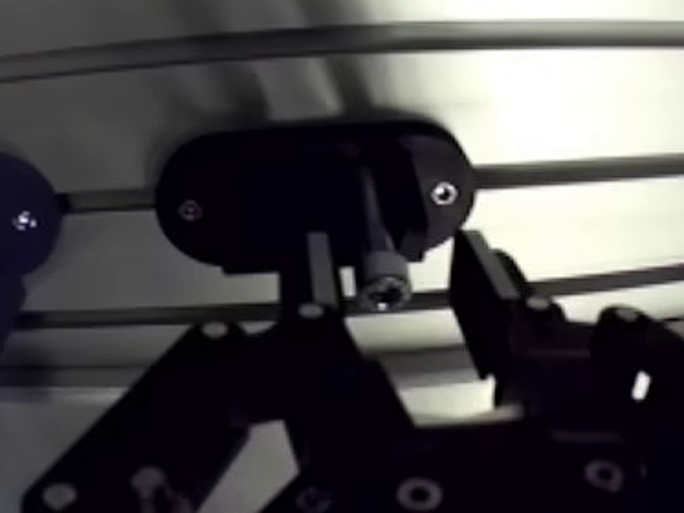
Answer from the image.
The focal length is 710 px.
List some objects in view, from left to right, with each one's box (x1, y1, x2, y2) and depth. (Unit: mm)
- black oval mount: [156, 119, 475, 273], 222 mm
- metal bolt: [359, 275, 413, 311], 185 mm
- metal bolt: [431, 181, 458, 207], 224 mm

